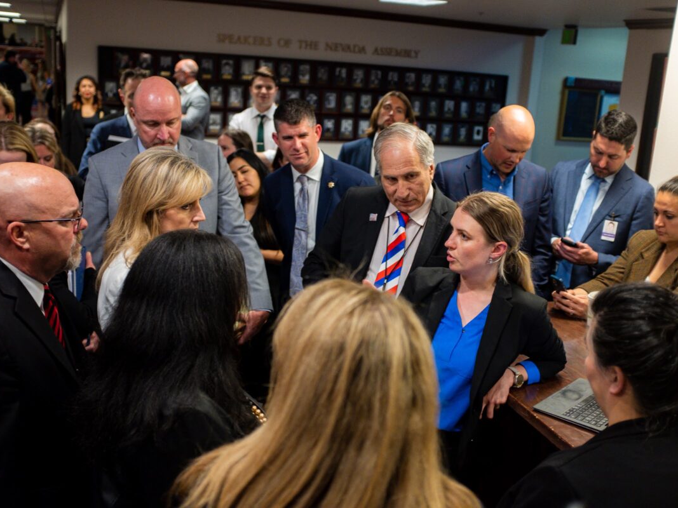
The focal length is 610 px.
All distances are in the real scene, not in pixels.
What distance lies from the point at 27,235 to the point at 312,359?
1.25 meters

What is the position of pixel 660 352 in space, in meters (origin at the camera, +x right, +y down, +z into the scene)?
(0.68, 0.21, 1.28)

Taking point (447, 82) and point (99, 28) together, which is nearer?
point (99, 28)

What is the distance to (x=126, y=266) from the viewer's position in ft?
6.53

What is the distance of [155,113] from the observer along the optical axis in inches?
113

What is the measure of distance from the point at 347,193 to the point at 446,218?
499mm

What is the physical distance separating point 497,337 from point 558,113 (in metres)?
8.83

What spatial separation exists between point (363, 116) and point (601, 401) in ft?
25.7

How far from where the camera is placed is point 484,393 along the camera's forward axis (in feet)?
7.22

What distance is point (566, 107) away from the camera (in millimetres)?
10048

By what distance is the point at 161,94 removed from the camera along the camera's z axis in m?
2.88

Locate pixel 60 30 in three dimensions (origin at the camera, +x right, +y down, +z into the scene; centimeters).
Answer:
(-499, -400, 1091)

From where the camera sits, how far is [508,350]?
7.25 ft

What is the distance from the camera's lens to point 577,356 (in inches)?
98.2

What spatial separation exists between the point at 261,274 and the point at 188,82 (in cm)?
441

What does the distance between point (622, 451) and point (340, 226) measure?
1802mm

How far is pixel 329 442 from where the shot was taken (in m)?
0.91

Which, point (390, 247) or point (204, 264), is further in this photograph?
point (390, 247)

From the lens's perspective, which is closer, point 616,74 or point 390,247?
point 390,247

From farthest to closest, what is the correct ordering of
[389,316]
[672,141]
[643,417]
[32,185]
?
[672,141] → [32,185] → [643,417] → [389,316]

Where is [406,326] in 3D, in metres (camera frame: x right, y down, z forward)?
(0.10, 0.11, 0.93)

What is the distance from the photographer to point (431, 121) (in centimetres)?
924

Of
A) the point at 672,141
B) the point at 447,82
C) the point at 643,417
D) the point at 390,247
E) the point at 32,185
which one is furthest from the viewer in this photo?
the point at 447,82
